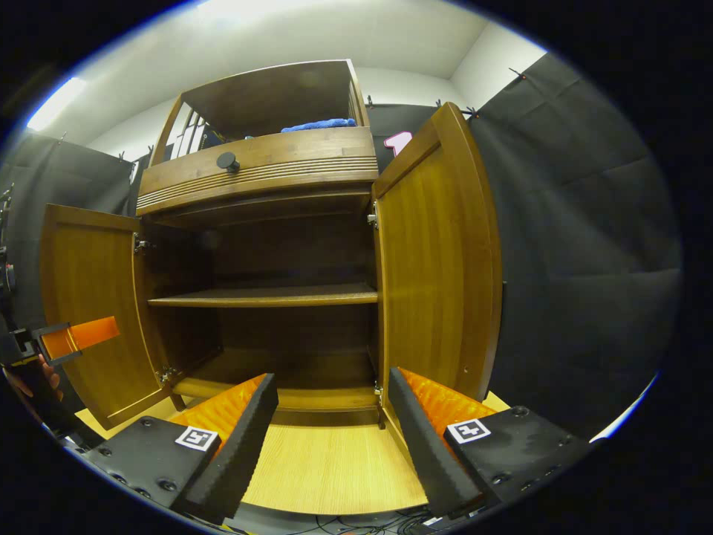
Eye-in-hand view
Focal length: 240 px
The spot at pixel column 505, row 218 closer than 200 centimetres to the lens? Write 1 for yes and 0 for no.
1
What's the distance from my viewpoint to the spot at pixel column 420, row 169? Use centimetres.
22.5 centimetres
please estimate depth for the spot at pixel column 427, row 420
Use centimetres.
8.2 centimetres
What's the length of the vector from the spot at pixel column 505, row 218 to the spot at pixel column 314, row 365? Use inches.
41.2 inches
